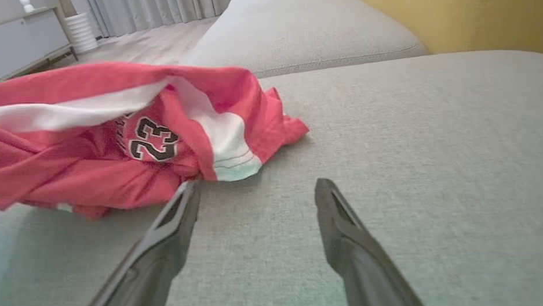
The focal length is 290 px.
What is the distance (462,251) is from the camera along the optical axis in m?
0.159

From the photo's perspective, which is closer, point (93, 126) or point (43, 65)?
point (93, 126)

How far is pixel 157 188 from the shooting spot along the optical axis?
0.615 ft

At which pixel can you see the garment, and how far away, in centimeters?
(56, 165), 16.2 centimeters

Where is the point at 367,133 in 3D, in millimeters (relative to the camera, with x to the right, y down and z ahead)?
(82, -17, 253)

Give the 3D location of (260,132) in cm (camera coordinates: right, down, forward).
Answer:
(-0.9, -1.6, 22.2)

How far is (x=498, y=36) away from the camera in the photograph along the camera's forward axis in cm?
50.7

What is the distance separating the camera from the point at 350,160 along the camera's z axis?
0.227 metres

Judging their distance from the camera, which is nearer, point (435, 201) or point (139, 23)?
point (435, 201)

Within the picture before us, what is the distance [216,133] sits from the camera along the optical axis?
19.6 centimetres

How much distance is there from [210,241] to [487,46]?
1.934ft

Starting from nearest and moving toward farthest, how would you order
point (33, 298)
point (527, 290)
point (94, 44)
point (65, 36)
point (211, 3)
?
point (527, 290) → point (33, 298) → point (65, 36) → point (94, 44) → point (211, 3)

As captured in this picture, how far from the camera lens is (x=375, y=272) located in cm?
6.7

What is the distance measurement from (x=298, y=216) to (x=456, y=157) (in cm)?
12.7

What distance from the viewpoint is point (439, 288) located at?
145 millimetres

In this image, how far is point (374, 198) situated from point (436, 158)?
6.5 centimetres

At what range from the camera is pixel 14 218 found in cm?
22.4

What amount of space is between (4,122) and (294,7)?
890 mm
